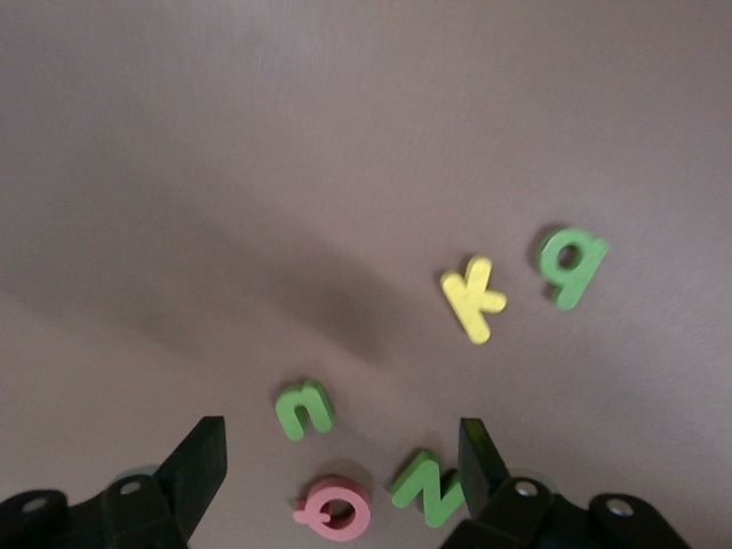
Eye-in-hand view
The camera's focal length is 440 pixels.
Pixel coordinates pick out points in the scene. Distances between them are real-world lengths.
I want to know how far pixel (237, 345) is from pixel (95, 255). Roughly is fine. 8 centimetres.
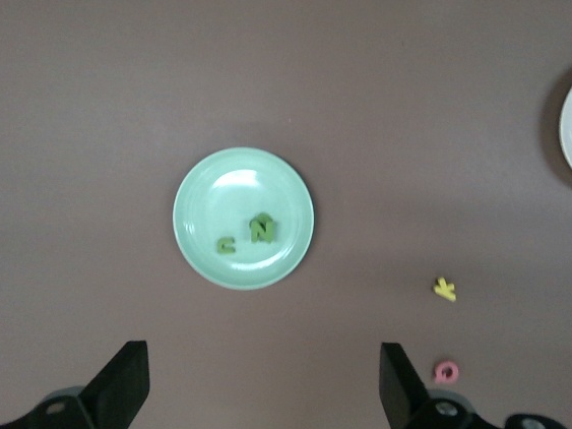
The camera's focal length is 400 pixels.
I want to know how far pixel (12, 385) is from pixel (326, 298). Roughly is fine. 52 centimetres.
